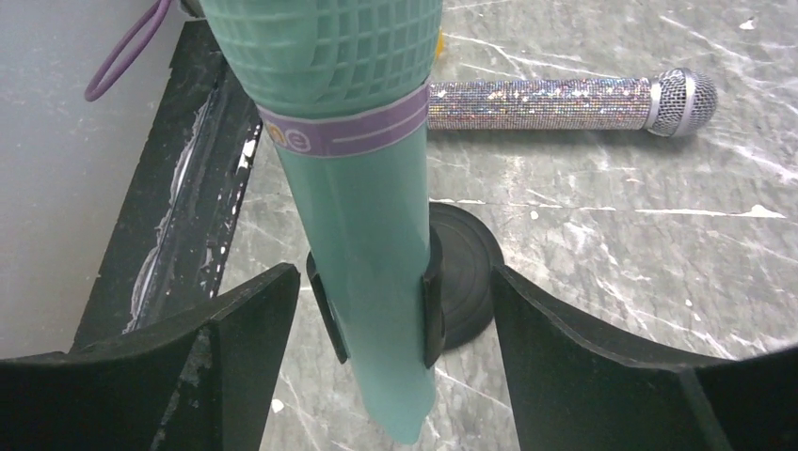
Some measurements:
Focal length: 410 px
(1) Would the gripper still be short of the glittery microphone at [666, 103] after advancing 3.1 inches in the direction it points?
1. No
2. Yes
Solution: 2
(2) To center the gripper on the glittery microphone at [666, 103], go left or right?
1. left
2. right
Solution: 2
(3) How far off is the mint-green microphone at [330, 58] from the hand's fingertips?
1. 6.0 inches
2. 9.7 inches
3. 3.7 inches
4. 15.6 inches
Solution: 3
